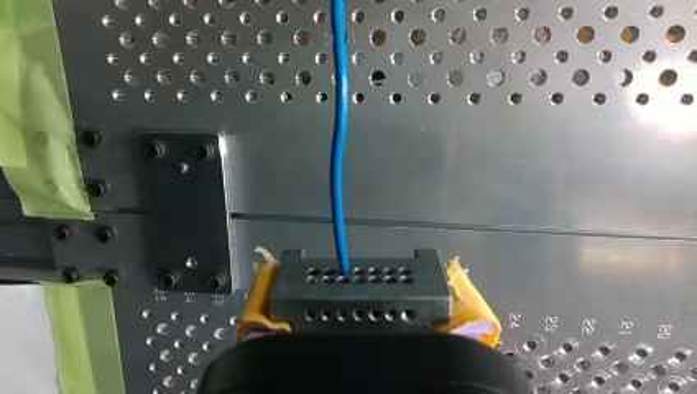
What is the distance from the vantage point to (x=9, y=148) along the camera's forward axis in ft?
0.988

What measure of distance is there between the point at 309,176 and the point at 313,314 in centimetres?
17.7

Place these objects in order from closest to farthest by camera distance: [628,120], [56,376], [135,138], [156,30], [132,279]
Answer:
[628,120] → [156,30] → [135,138] → [132,279] → [56,376]

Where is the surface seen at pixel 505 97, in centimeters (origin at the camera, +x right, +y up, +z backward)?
(7.9, 5.8, -25.2)

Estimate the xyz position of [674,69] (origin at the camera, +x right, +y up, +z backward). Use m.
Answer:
(0.154, 0.067, -0.236)

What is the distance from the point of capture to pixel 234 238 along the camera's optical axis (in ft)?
0.983

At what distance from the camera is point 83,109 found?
0.957 feet

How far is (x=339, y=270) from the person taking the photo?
0.118m

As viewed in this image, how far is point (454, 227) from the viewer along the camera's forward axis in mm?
277

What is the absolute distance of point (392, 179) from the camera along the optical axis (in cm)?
27.4

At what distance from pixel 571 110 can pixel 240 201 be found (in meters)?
0.186

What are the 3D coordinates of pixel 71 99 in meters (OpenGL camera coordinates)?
(-0.163, 0.065, -0.291)

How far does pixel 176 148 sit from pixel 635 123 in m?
0.244

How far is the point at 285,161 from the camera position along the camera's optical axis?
0.922 feet

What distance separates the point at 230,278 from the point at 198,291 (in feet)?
0.080

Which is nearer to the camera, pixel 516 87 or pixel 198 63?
pixel 516 87

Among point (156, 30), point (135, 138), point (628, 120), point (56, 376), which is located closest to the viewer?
point (628, 120)

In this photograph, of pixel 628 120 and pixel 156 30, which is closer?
pixel 628 120

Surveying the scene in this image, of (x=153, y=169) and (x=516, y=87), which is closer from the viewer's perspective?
(x=516, y=87)

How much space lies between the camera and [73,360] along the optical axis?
1.137ft

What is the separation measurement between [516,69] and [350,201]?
11.0 centimetres

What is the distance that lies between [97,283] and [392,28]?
243 millimetres

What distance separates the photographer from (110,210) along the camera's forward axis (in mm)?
309
